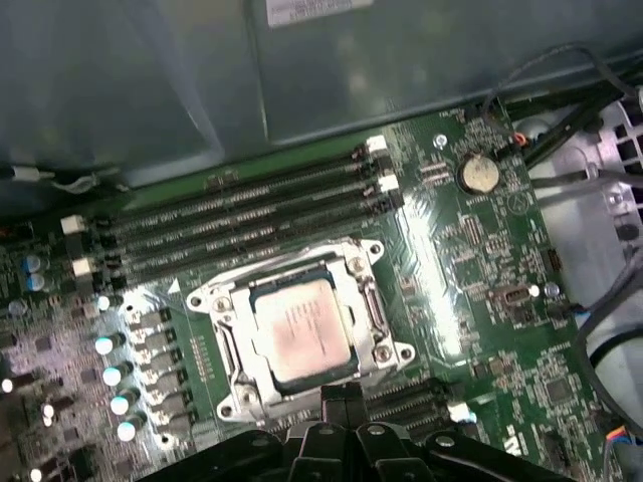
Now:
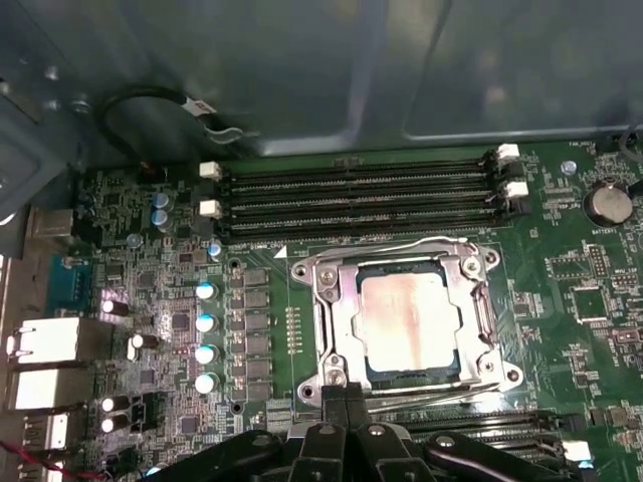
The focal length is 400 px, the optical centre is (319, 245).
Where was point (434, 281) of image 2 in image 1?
[323, 286]
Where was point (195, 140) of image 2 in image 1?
[49, 191]
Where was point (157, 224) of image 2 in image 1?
[35, 289]
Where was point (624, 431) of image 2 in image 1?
[502, 376]
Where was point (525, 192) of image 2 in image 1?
[396, 184]
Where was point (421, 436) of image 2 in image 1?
hidden
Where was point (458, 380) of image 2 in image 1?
[358, 371]
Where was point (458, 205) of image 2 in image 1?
[338, 203]
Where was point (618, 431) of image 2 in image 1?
[497, 377]
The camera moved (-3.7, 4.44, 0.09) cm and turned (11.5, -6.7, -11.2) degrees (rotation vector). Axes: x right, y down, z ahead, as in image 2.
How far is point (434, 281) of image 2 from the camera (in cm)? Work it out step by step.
In image 1: (323, 286)
Lens distortion: small
With the camera's turn undone = (323, 286) rotated by (-11.5, 6.7, 11.2) degrees = (354, 375)
Parallax in y = 375 − 281 = 94 px
Pixels from centre = 375 − 245 = 130 px
Depth = (focal length × move down − pixels from centre × move ahead) / parallax = (400 × 4.44 − 130 × 0.09) / 94 = (1776 − 11.7) / 94 = 1764.3 / 94 = 18.8 cm
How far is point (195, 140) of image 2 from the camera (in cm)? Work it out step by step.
In image 1: (49, 191)
Lens distortion: small
With the camera's turn undone = (49, 191) rotated by (-11.5, 6.7, 11.2) degrees = (123, 229)
Parallax in y = 229 − 140 = 89 px
Pixels from centre = 229 − 245 = -16 px
Depth = (focal length × move down − pixels from centre × move ahead) / parallax = (400 × 4.44 − (-16) × 0.09) / 89 = (1776 − (-1.44)) / 89 = 1777.44 / 89 = 20.0 cm
